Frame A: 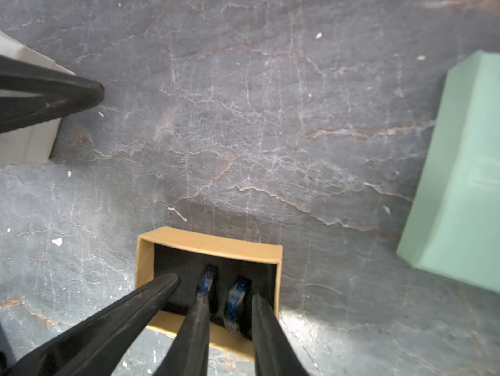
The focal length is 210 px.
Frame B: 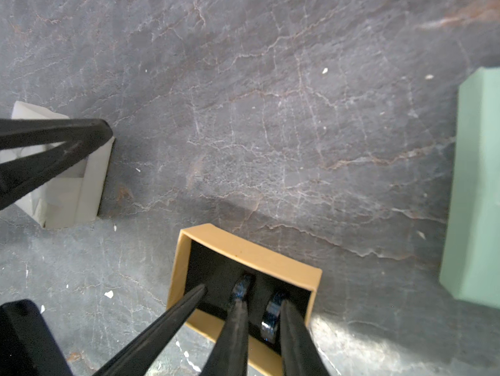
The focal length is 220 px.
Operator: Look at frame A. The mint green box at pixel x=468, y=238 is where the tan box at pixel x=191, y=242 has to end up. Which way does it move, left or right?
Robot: Right.
